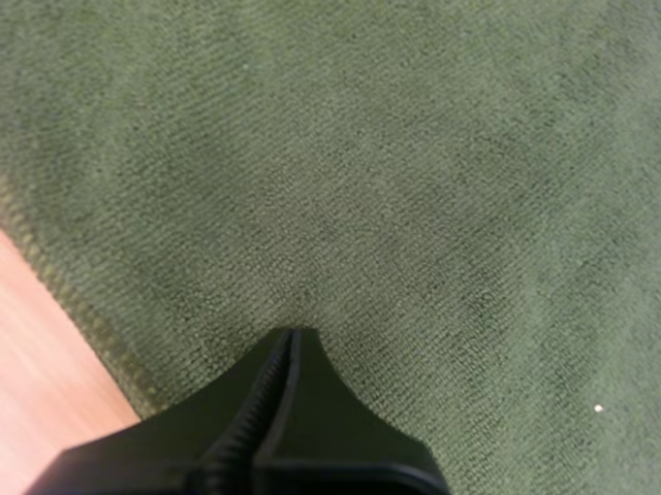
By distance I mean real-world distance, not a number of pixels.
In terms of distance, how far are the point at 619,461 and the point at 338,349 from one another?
0.428 feet

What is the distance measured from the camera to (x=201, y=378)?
0.142 metres

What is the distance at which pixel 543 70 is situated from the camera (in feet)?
0.547

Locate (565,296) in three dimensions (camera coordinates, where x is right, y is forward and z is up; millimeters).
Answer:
(98, 172, -22)

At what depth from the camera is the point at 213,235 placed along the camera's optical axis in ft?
0.485

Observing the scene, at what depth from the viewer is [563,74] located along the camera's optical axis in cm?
16.8

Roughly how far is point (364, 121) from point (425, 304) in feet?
0.255

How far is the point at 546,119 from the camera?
0.579 ft

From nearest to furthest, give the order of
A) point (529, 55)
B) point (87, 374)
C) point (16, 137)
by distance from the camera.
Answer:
point (87, 374), point (16, 137), point (529, 55)

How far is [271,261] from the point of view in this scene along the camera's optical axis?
15.1 cm

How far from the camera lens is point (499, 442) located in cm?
16.1

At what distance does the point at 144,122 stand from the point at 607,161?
197 mm

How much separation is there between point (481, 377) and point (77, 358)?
143mm

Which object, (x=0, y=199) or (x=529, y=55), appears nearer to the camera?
(x=0, y=199)

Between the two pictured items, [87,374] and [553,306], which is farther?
[553,306]

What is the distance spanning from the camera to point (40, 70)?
0.456 feet

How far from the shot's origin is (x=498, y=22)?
139mm

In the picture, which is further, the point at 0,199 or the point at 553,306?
the point at 553,306

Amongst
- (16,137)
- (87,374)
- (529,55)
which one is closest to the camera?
(87,374)

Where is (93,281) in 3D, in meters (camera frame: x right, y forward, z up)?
(-0.084, 0.137, -0.013)

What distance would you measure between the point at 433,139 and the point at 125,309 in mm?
135

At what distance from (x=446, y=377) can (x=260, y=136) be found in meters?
0.119

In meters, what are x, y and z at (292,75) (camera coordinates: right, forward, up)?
(-0.018, 0.157, 0.067)
